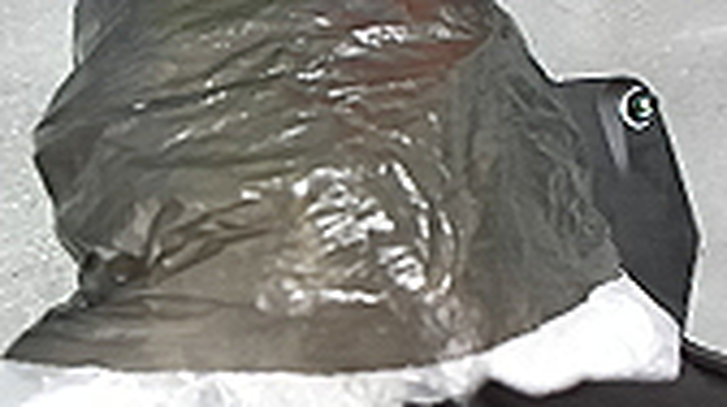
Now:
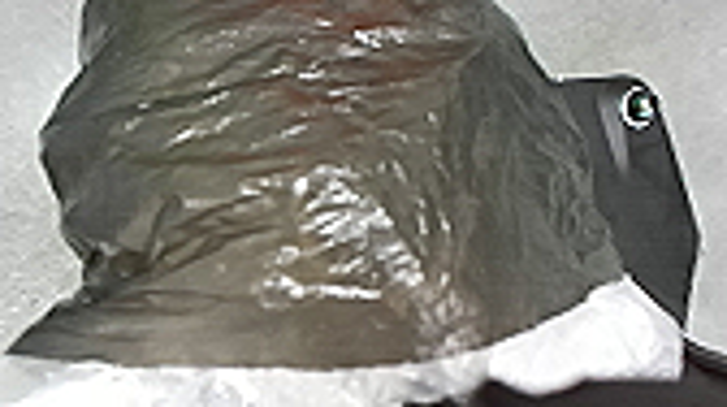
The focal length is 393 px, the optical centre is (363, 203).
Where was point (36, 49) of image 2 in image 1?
out of view
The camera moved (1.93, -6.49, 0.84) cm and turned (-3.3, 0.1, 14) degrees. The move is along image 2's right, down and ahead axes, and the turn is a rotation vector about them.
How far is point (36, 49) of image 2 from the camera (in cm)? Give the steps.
In image 1: out of view, so can't triangulate
Depth ≈ 63.8 cm
